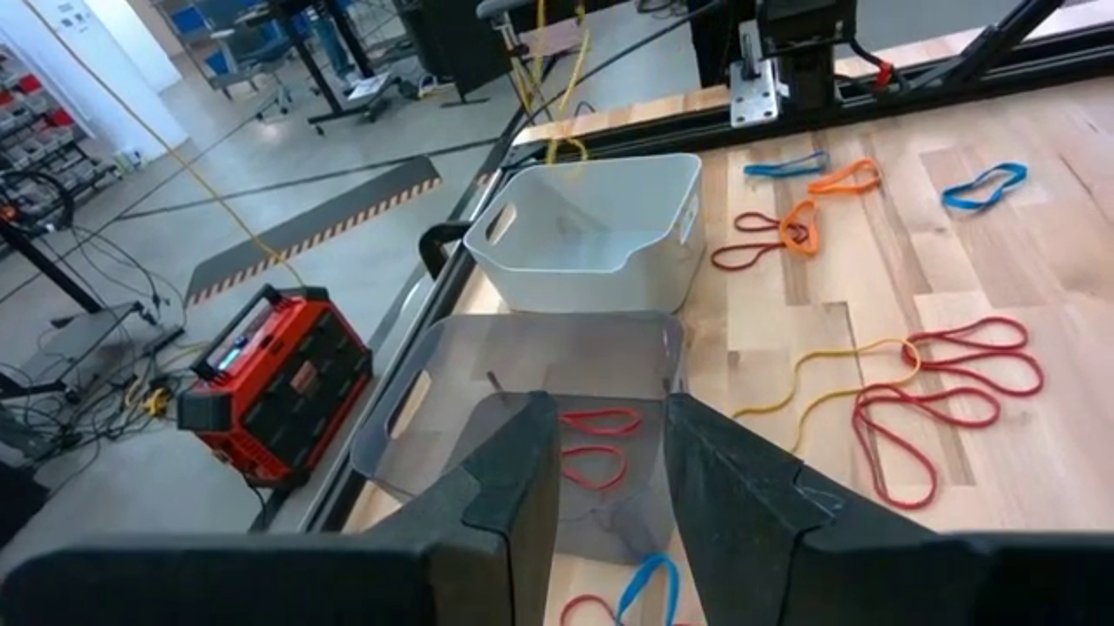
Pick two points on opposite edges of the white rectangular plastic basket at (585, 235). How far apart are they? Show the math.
Physical span ≈ 21.3 cm
Edges: (465, 243), (703, 231)
Apparent span = √((703 - 465)² + (243 - 231)²) = 238 px
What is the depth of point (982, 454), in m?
0.31
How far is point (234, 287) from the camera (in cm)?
293.2
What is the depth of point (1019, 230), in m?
0.42
